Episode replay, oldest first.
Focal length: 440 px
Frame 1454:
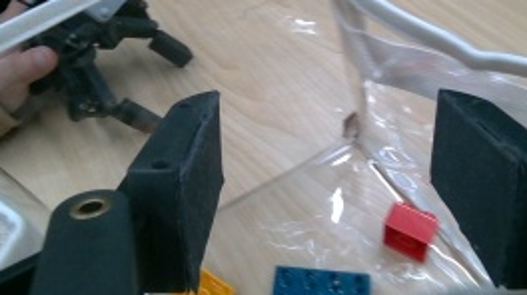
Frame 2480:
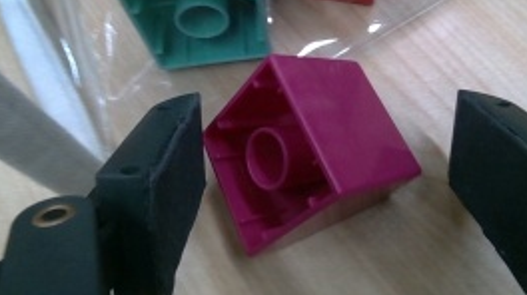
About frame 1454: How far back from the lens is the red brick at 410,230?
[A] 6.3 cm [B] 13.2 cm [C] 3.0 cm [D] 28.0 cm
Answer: D
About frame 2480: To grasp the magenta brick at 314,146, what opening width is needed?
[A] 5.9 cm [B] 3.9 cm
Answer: B
